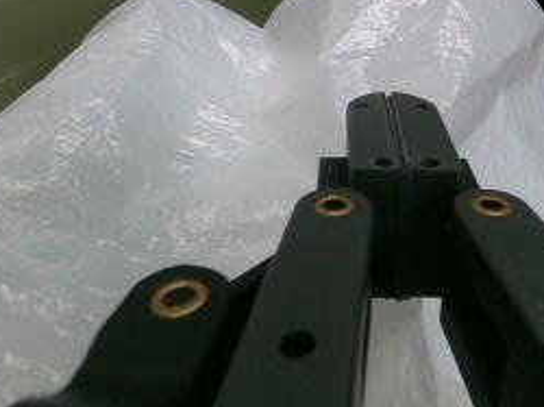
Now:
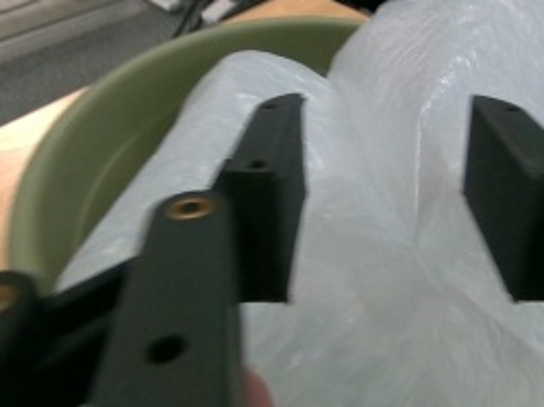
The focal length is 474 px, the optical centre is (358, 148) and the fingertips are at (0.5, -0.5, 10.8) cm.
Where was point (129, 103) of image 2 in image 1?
[21, 30]
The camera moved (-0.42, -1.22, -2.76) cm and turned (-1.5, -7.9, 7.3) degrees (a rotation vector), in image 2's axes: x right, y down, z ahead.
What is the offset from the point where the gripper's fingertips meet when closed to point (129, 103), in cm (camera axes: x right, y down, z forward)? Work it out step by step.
In image 1: (21, 30)
Lens distortion: small
Corrected for the turn = (21, 30) rotated by (1.5, 7.9, -7.3) degrees = (98, 64)
Shift in y = 64 − 103 = -39 px
Pixels from centre = 64 − 148 = -84 px
Depth = (focal length × move down − pixels from centre × move ahead) / shift = (474 × (-1.22) − (-84) × (-2.76)) / (-39) = (-578.28 − 231.84) / (-39) = -810.12 / (-39) = 20.8 cm
Right of the camera = (x − centre x) × depth / focal length = (129 − 358) × 20.8 / 474 = -10.0 cm
Down from the camera = (y − centre y) × depth / focal length = (103 − 148) × 20.8 / 474 = -2.0 cm
From the fingertips = (right, down, depth) − fingertips = (-10.0, -2.0, 20.8) − (0.5, -0.5, 10.8) = (-10.5, -1.5, 10.0) cm
Is that point where the fingertips would close? no
